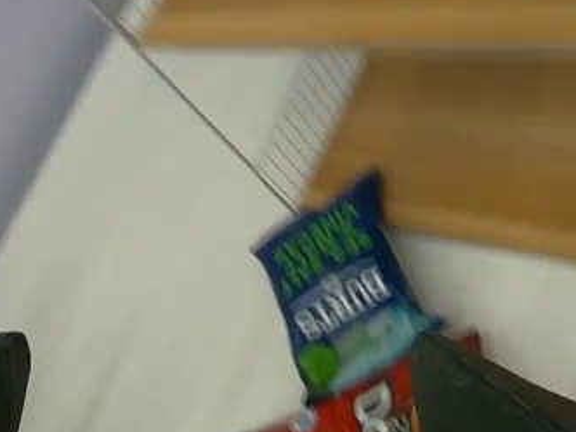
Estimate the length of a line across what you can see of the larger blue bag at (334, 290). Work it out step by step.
True span ~ 9.8 cm
Edges: (283, 311), (399, 265)
Span in the image = sqrt((399 - 283)**2 + (311 - 265)**2) = 125 px
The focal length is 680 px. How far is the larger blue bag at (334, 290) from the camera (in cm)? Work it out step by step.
Depth = focal length * true span / span in the image = 680 * 9.8 / 125 = 53.3 cm
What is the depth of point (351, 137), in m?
0.623
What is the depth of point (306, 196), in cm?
62.4
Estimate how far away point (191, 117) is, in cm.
78.3
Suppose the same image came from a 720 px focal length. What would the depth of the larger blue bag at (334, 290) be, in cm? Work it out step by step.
Depth = focal length * true span / span in the image = 720 * 9.8 / 125 = 56.4 cm
